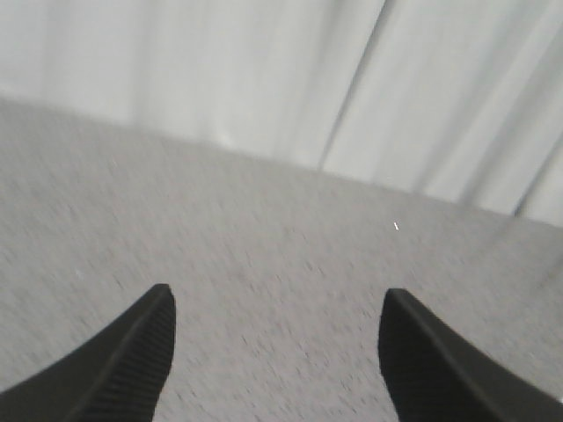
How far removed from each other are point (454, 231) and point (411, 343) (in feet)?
1.840

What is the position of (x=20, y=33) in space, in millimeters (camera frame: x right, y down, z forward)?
(-259, -158, 433)

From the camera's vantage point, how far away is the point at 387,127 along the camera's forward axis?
1.956 ft

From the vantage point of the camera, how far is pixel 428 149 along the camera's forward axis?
66.1cm

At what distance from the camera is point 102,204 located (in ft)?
1.263

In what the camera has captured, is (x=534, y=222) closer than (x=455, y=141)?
No

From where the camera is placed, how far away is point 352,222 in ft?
1.721

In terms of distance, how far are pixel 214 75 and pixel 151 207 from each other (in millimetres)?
188

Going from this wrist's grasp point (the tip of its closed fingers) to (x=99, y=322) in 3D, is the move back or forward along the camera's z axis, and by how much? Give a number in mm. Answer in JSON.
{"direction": "forward", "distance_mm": 172}

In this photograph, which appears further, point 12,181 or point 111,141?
point 111,141

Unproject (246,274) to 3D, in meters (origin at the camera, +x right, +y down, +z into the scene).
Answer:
(-0.031, 0.071, 0.378)

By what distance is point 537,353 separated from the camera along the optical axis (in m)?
0.441

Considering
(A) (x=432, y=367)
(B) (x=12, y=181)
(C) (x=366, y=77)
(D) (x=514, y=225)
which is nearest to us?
(A) (x=432, y=367)

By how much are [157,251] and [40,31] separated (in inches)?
10.32

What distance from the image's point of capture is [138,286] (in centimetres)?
32.4

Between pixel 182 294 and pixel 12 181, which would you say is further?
pixel 12 181

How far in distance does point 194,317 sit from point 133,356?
24.6 centimetres

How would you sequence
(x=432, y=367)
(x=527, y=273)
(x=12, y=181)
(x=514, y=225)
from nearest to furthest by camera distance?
(x=432, y=367)
(x=12, y=181)
(x=527, y=273)
(x=514, y=225)

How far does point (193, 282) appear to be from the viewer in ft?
1.139

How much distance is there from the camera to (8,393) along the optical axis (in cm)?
6.6

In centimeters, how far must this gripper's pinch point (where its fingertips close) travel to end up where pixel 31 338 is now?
21.6

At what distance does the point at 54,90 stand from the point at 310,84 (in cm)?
29.1

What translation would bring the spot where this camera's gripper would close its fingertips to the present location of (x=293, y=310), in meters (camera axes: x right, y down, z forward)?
(0.010, 0.065, 0.246)

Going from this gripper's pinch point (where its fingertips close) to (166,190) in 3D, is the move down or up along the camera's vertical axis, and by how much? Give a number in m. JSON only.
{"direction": "up", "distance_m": 0.036}

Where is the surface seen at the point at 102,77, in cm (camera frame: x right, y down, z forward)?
(-19.6, -12.6, 47.7)

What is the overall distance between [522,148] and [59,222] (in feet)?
2.136

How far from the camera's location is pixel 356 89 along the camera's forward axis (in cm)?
54.9
